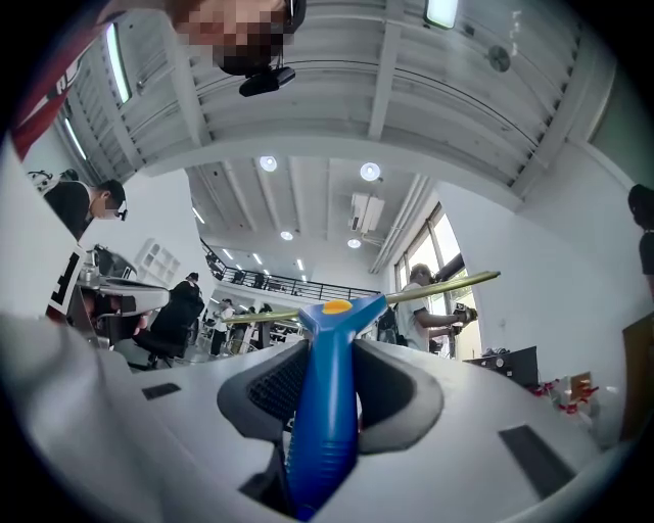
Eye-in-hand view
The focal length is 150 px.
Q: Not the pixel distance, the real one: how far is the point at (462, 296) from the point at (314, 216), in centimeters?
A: About 637.5 cm.
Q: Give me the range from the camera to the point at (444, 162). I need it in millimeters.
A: About 1130 mm.
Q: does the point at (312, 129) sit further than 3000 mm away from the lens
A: No.
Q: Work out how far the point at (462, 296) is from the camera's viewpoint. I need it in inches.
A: About 101.9 in.
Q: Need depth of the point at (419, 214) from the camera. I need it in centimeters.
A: About 415.8 cm.
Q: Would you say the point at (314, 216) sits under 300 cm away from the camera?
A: No.
